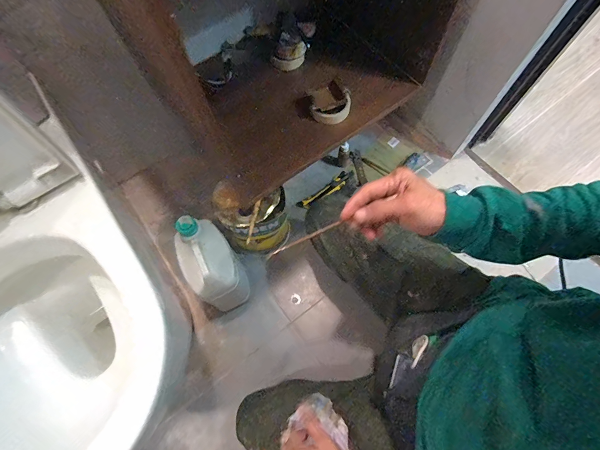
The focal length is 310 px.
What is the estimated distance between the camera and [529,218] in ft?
1.068

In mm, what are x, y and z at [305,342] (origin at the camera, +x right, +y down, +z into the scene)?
(14, 299, 789)

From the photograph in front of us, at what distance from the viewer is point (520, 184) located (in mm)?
899

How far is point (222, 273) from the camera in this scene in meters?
0.627

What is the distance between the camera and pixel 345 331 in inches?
30.35

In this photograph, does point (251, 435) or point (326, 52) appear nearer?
point (251, 435)

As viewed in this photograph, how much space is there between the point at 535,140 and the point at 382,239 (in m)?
0.743

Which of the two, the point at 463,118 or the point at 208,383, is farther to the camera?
the point at 463,118

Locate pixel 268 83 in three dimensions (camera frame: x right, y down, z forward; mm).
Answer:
(-82, -363, 796)

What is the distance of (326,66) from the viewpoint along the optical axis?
2.521 feet

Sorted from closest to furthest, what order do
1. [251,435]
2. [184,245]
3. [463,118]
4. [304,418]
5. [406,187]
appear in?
[406,187] → [304,418] → [251,435] → [184,245] → [463,118]

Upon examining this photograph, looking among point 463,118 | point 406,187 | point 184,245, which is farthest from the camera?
point 463,118

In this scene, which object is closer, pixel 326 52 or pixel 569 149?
pixel 326 52

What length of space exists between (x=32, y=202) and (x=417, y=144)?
0.926 m

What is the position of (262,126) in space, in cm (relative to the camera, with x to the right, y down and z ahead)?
(-10.3, -27.1, 85.6)

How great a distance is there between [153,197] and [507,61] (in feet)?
3.112

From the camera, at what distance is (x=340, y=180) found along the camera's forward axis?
2.960 ft

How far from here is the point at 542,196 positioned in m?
0.332

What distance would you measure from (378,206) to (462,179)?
0.664m

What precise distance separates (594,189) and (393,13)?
56.7 centimetres

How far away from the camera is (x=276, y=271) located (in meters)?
0.839

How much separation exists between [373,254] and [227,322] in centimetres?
44.4

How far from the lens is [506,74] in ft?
2.408
